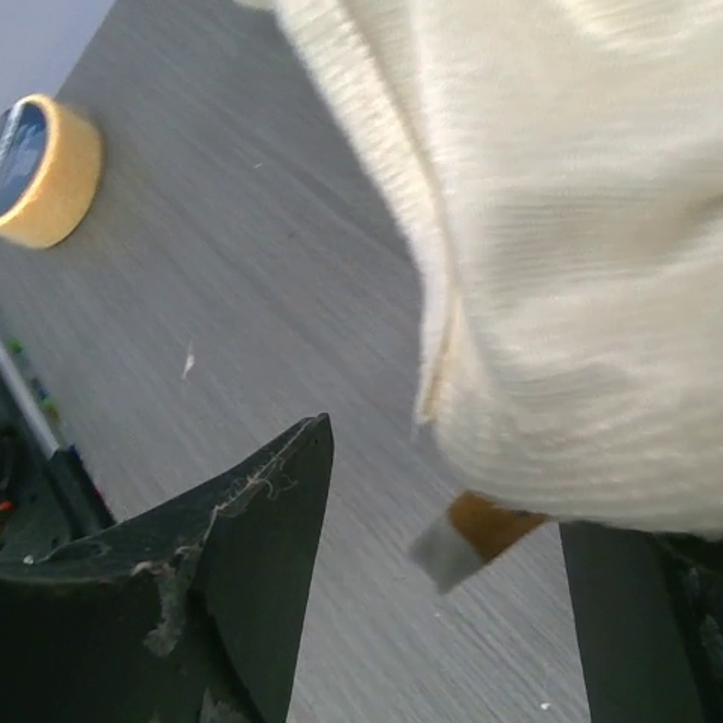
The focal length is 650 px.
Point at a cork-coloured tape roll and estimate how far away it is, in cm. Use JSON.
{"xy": [38, 164], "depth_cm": 44.5}
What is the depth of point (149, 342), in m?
0.41
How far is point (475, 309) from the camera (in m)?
0.06
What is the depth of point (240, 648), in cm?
8.8
